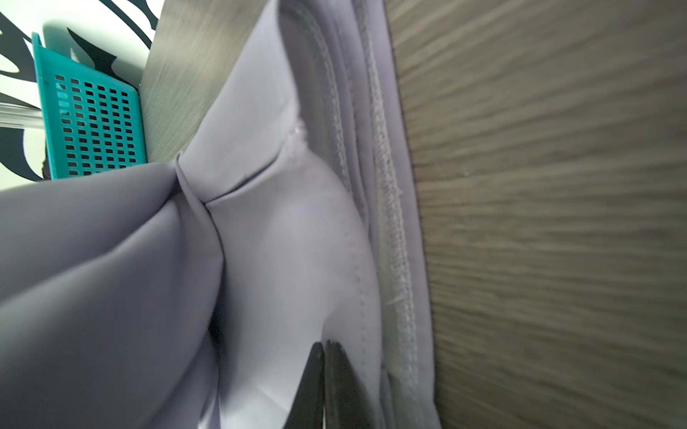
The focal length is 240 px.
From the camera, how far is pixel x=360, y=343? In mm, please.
I'd estimate 81 millimetres.
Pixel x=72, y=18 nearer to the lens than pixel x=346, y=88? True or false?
False
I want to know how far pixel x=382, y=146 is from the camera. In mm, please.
It's 73 millimetres away.
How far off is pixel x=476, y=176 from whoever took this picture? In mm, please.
Maybe 58 millimetres.
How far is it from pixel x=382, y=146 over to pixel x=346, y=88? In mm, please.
Somewhere around 21 millimetres.
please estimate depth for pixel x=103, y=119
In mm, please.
Depth: 353 millimetres.
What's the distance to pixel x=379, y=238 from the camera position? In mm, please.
Pixel x=379, y=238 sits about 77 millimetres away.
